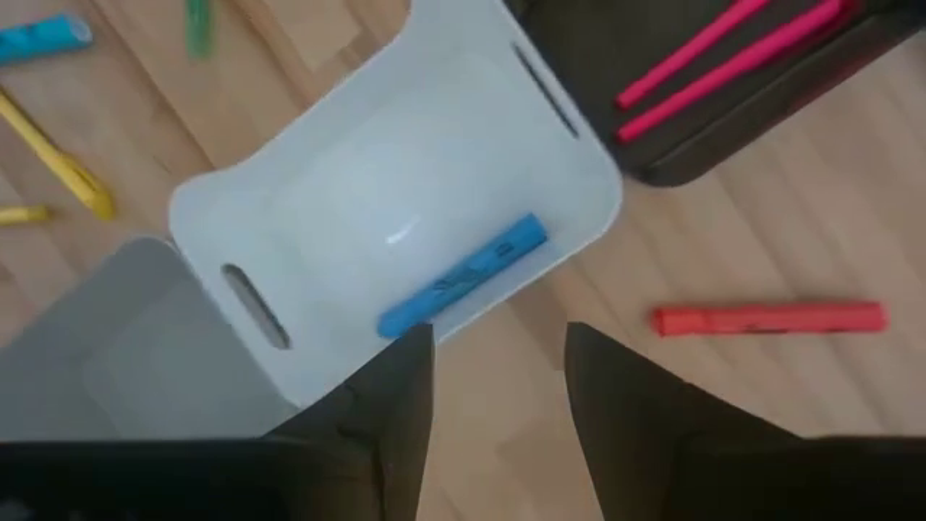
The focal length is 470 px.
### If this image were split down the middle into two tiles, which tile would lack the red marker seen at (x=844, y=317), left or right?
A) right B) left
B

### Moving sideways at a steady speed, the slim blue plastic marker seen at (x=60, y=34) would exit the picture quickest by heading which way, right or left?
A) right B) left
B

### Putting the red marker seen at (x=844, y=317) into the spot the slim blue plastic marker seen at (x=60, y=34) currently occupies means moving it which way in the image, left or right?
A) left B) right
A

### Which of the red marker seen at (x=844, y=317) or the slim blue plastic marker seen at (x=60, y=34) sits with a smaller gap to the image's upper border?
A) the red marker B) the slim blue plastic marker
B

